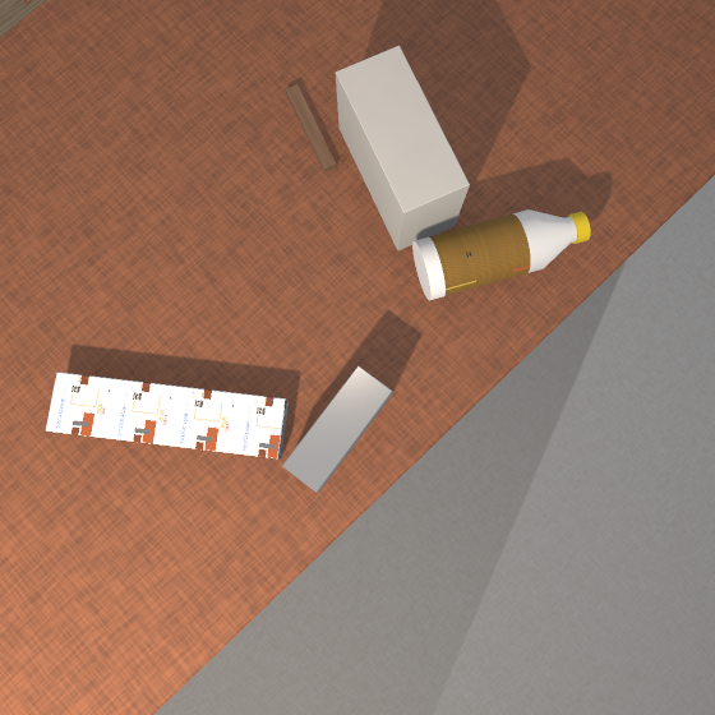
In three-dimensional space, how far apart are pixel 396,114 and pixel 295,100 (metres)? about 0.162 m
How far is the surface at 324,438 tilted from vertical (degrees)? about 90 degrees
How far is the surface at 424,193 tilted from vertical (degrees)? about 90 degrees
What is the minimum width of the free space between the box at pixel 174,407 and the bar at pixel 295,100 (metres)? about 0.249 m
